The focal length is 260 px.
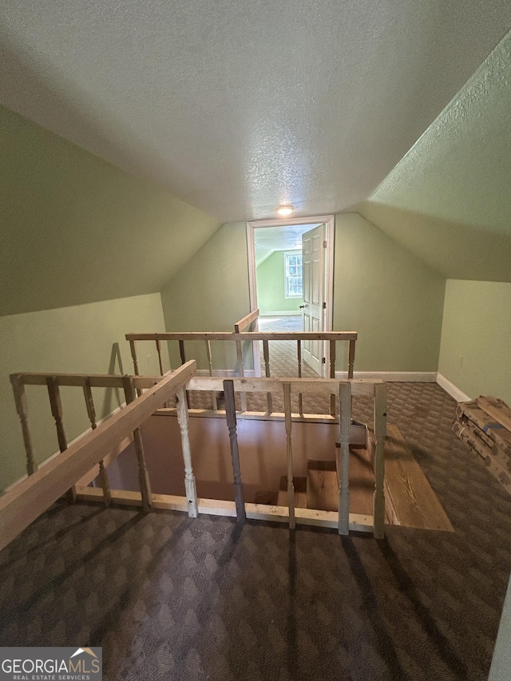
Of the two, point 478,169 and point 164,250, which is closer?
point 478,169

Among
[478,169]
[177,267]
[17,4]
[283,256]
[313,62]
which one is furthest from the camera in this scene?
[283,256]

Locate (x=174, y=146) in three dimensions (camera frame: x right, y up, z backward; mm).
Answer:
(-404, 967, -1272)

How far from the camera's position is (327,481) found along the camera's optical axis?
79.7 inches

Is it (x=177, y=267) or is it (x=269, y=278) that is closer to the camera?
(x=177, y=267)

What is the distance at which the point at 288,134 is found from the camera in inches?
48.3

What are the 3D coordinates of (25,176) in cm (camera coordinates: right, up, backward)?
(-104, 74, -116)

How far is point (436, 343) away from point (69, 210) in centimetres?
385

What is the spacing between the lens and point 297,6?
641 mm

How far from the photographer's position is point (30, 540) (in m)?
1.34

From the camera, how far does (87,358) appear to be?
248cm

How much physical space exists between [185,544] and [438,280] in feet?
11.7

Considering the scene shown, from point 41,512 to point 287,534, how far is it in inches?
43.4

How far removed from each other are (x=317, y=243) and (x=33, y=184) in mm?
3009

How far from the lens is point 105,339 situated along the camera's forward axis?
8.86 feet

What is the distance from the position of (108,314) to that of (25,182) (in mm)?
1700

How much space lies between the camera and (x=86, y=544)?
1.31 meters

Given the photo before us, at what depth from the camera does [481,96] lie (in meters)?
0.95

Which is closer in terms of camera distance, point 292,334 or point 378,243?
point 292,334

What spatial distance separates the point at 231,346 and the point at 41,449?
7.53ft

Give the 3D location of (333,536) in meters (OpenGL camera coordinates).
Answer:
(0.39, -0.98, -1.28)

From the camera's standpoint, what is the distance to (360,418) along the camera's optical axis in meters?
2.63

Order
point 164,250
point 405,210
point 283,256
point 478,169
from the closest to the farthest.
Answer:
1. point 478,169
2. point 405,210
3. point 164,250
4. point 283,256
